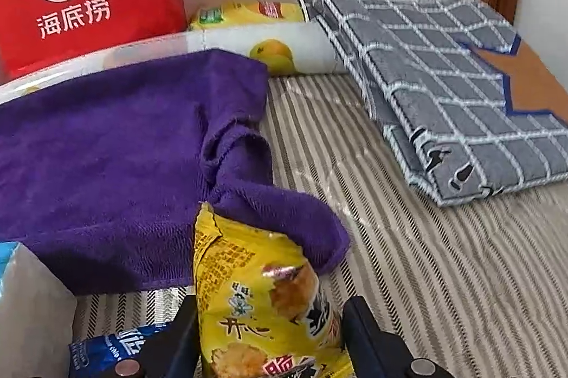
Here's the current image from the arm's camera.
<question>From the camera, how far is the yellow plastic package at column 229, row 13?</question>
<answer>12.9 in</answer>
